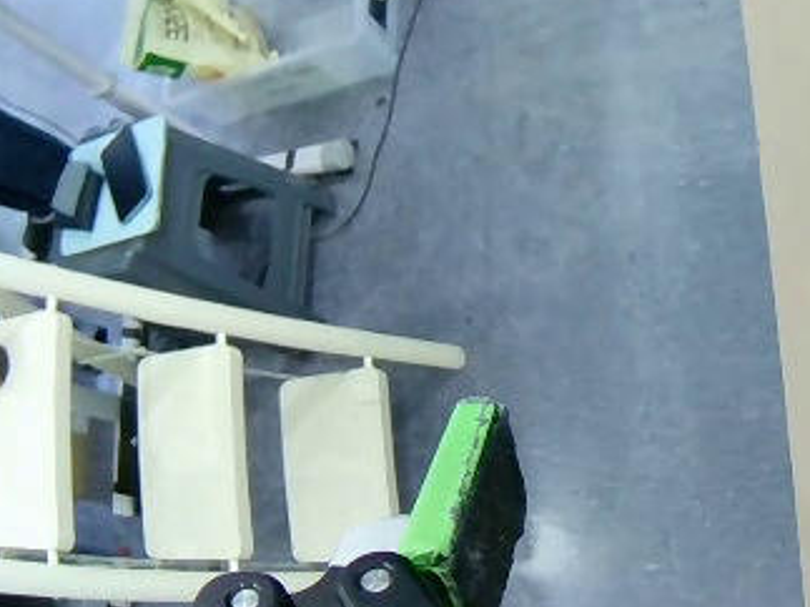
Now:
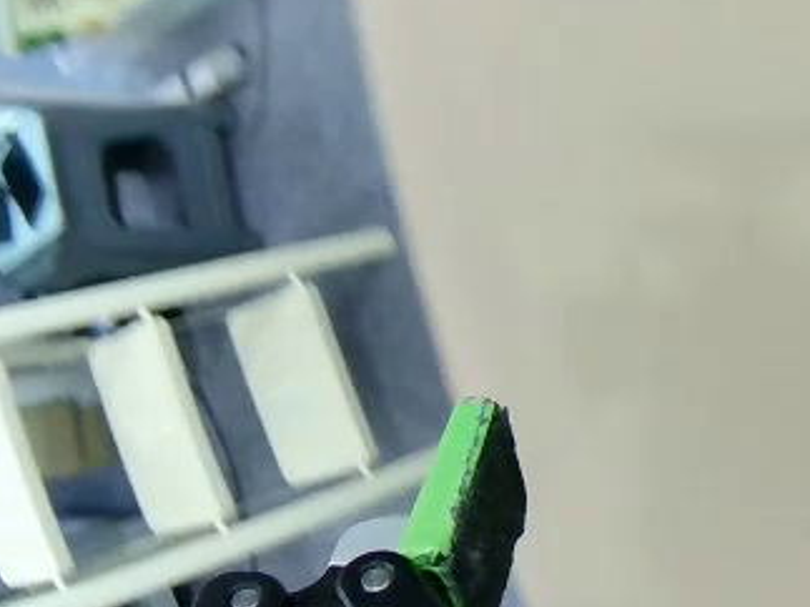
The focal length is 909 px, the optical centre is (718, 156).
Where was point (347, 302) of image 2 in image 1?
[399, 409]
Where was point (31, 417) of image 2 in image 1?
hidden
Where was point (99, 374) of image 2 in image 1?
[146, 387]
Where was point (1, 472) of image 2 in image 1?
[27, 428]
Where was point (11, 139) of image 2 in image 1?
[125, 135]
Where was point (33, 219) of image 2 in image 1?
[126, 214]
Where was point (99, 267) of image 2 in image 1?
[169, 286]
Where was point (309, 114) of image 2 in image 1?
[409, 218]
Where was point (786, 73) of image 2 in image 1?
out of view
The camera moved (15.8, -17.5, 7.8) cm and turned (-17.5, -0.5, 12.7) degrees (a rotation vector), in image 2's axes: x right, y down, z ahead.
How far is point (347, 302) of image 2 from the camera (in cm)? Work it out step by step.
Match in image 1: (399, 409)
Lens distortion: too large to triangulate
Estimated depth ≈ 145.9 cm
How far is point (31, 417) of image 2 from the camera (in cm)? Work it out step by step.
Match in image 1: hidden, so can't triangulate
Estimated depth ≈ 148.1 cm
